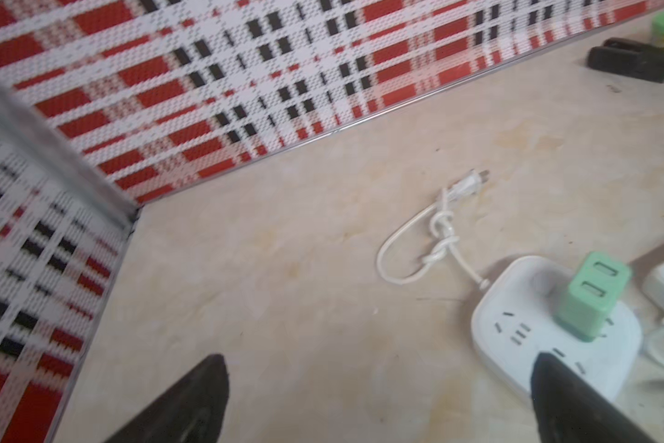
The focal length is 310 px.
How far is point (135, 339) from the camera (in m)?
0.346
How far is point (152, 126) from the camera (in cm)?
49.1
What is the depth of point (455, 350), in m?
0.265
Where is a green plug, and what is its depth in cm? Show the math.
Location: (591, 296)
Edge pixels: (570, 332), (610, 258)
Apparent size = sqrt((610 - 570)**2 + (332 - 258)**2) = 84 px
Real size ~ 5.6 cm
Depth = focal length * real size / apparent size = 310 * 5.6 / 84 = 20.7 cm
